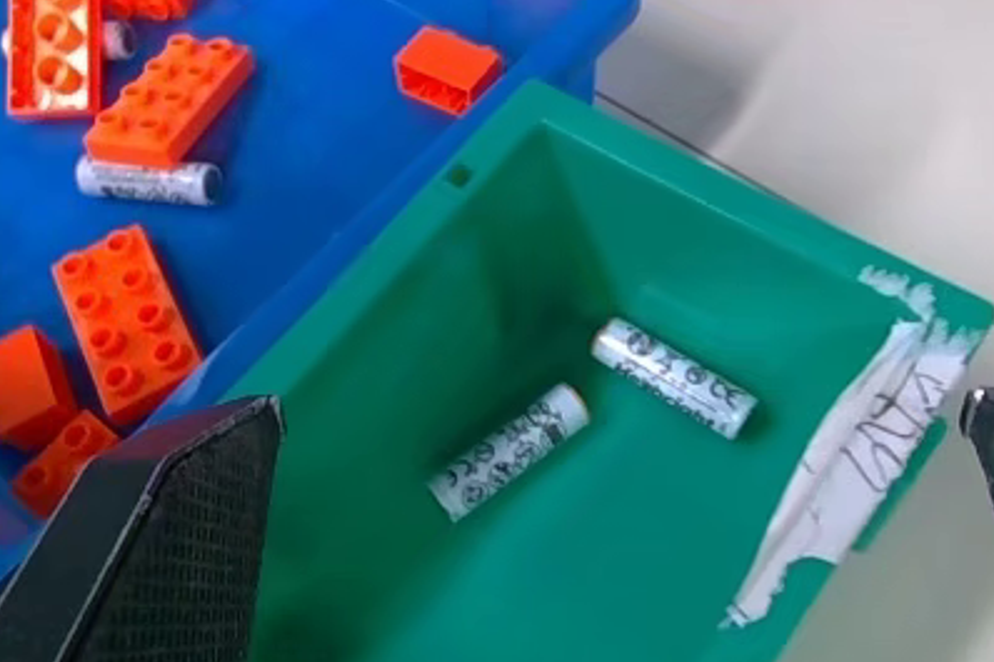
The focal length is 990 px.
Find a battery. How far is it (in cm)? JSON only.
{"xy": [623, 345], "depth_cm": 26.3}
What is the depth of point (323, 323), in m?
0.21
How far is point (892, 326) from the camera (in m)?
0.21
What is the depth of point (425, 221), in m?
0.22
